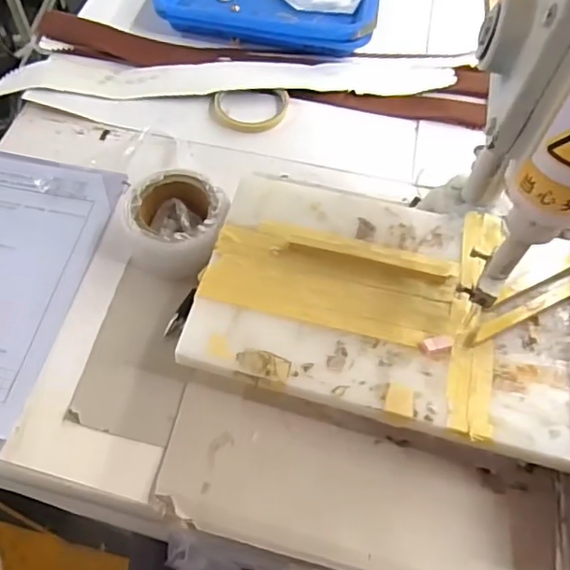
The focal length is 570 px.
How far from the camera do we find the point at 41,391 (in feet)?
1.52

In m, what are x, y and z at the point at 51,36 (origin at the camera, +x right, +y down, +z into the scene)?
(-0.289, -0.307, 0.664)

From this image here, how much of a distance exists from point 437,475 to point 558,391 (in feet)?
0.36

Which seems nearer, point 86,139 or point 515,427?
point 515,427

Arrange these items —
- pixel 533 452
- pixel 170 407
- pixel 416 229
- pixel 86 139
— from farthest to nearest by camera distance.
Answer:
pixel 86 139
pixel 416 229
pixel 170 407
pixel 533 452

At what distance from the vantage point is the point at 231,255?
481 mm

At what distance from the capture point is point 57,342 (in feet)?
1.61

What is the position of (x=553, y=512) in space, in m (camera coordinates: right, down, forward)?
(0.196, 0.169, 0.456)

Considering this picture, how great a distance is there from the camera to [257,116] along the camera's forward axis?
663 mm

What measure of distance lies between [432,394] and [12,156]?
19.54 inches

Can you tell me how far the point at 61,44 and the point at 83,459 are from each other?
1.662ft

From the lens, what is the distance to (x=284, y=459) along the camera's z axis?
46.1 centimetres

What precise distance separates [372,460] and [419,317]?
120 mm

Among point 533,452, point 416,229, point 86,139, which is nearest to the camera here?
point 533,452

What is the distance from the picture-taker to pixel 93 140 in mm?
622

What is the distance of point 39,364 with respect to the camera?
479mm

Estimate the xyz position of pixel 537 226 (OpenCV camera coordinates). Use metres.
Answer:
(0.152, -0.036, 0.372)

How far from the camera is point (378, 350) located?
45.1cm

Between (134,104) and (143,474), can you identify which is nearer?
(143,474)

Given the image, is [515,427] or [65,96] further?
[65,96]

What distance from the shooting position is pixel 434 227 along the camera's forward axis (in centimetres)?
52.0

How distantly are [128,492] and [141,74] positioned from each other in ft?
1.61

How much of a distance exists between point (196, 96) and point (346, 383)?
40.7 cm
